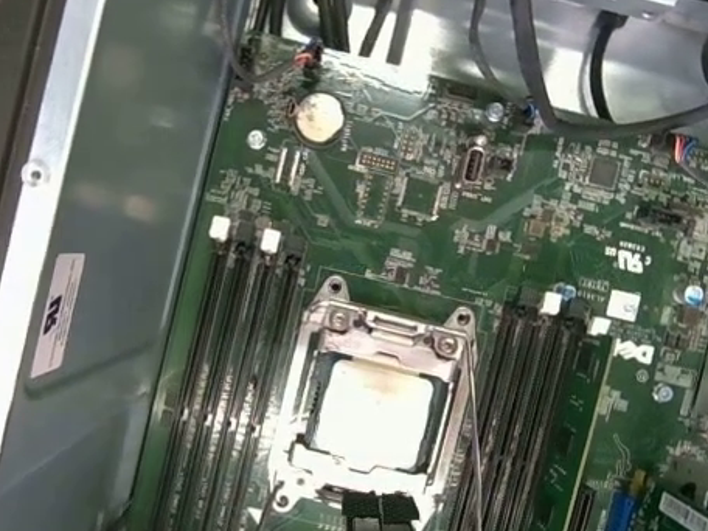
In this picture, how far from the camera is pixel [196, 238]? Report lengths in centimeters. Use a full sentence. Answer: From the lens, pixel [196, 238] is about 26.2 centimeters away.
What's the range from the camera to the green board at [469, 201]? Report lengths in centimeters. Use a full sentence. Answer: The green board at [469, 201] appears at a camera distance of 26.7 centimeters.
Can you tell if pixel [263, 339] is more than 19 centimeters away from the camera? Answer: yes
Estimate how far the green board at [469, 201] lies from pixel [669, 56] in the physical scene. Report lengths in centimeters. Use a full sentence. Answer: The distance from pixel [669, 56] to the green board at [469, 201] is 11.8 centimeters.
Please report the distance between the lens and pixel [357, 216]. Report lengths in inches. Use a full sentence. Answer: From where the picture was taken, pixel [357, 216] is about 10.4 inches away.
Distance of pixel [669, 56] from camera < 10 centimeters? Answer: no
